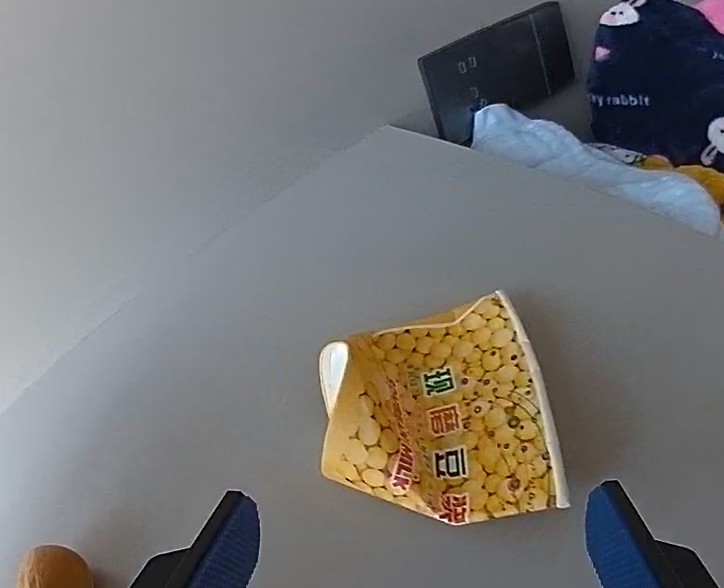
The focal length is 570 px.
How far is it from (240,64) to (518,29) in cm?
25.1

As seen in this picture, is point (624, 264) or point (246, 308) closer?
point (624, 264)

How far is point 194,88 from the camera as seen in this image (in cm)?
33.7

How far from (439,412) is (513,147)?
0.302 metres

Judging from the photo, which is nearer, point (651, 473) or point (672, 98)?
point (651, 473)

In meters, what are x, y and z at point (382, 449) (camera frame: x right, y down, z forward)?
(0.006, 0.049, 0.173)

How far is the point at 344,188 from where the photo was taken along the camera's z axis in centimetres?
37.4

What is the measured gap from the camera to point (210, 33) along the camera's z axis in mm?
326

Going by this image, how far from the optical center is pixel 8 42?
256mm

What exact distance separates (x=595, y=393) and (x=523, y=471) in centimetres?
5.2

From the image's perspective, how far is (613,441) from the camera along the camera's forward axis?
0.591 feet

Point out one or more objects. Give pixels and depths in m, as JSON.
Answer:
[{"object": "crushed yellow paper cup", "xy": [444, 427], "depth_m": 0.194}, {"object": "dark wall panel", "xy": [500, 66], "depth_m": 0.454}]

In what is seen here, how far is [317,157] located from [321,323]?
174 millimetres

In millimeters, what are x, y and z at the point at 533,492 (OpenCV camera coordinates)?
(52, 61, 160)

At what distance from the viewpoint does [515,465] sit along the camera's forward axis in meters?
0.170

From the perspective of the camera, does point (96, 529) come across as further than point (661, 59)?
No

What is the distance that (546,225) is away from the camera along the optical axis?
10.98 inches

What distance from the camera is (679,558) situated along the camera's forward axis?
3.03 inches
